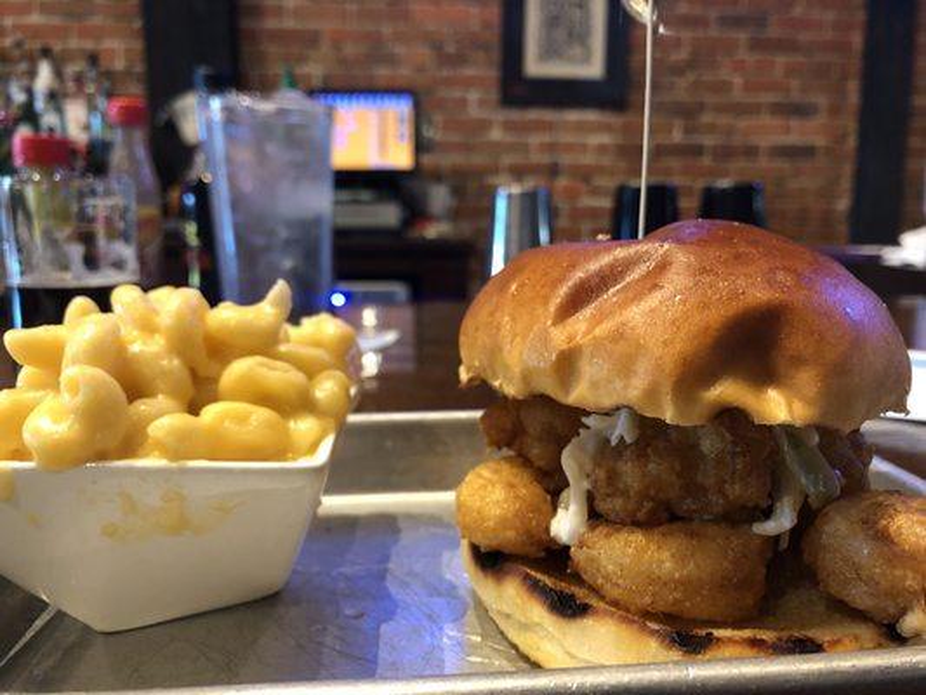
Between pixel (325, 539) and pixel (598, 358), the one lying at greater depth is pixel (325, 539).
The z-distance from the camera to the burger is 39.2 centimeters.
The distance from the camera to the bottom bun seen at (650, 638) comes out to 37.1 centimeters.
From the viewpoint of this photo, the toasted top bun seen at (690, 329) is 37.1 centimeters away.
